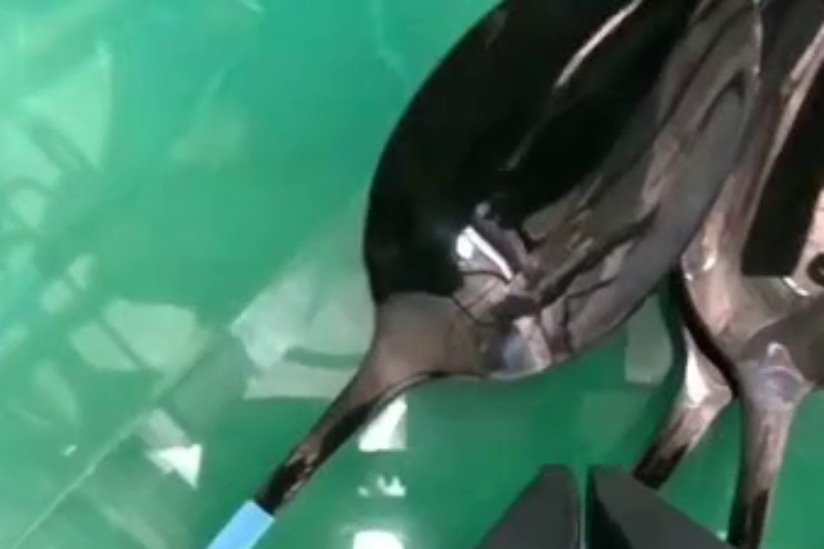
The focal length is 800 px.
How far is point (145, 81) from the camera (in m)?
0.123
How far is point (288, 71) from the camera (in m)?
0.123
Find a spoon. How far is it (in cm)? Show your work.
Position in the image: (559, 152)
Endpoints: (383, 157), (625, 318)
Size in the image = √((625 - 383)² + (318 - 157)²) = 291 px
Physical size ≈ 4.0 cm
Depth = focal length × physical size / size in the image = 800 × 4.0 / 291 = 11.0 cm
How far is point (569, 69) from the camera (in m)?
0.104
